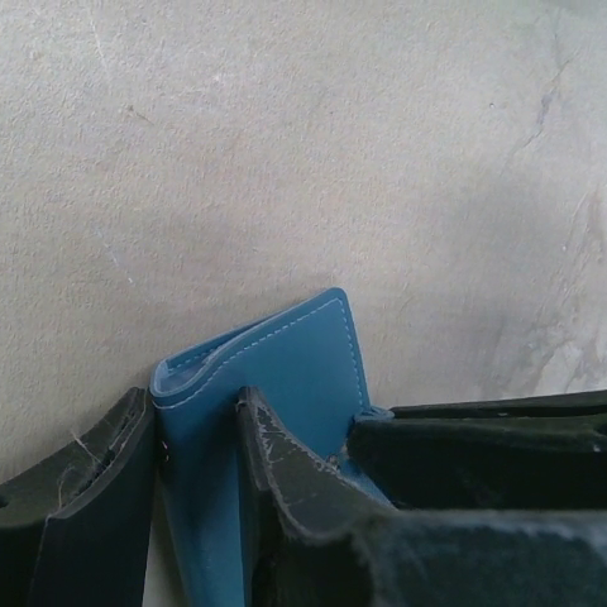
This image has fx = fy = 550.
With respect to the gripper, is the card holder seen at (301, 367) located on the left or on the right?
right
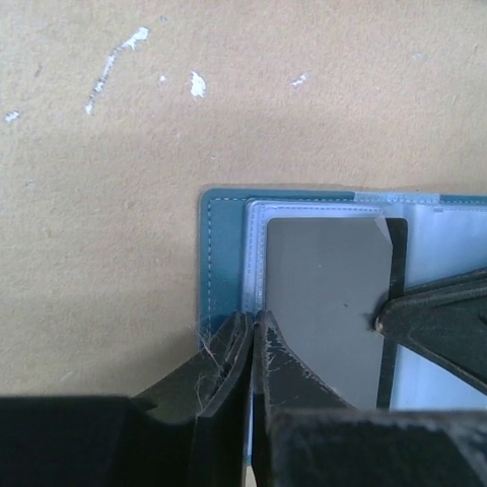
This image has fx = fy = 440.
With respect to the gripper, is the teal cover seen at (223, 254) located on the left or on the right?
left
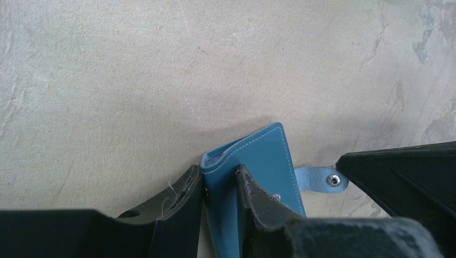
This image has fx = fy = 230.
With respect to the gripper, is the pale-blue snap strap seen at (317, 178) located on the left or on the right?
right
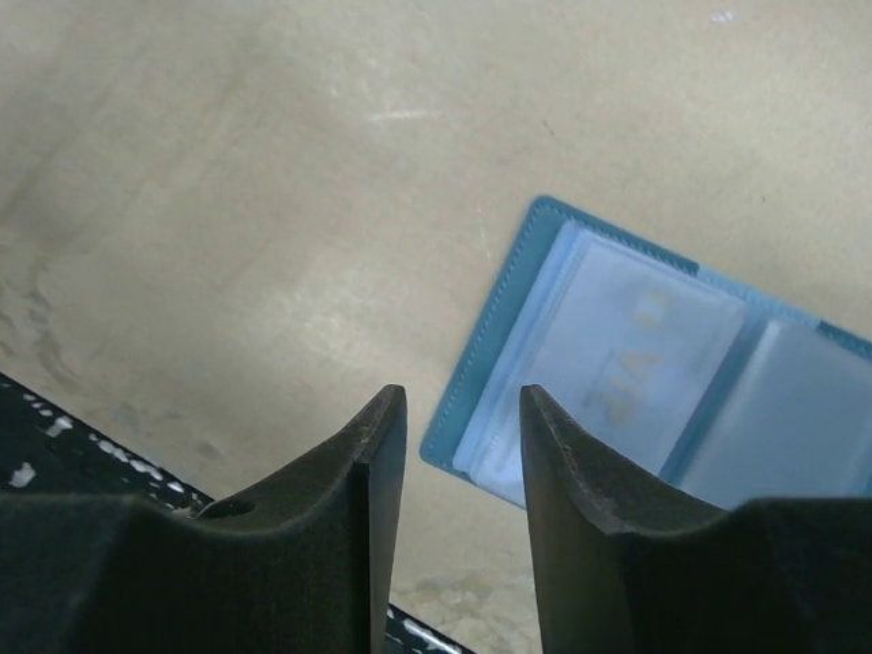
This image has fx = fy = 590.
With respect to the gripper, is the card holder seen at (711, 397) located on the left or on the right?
right
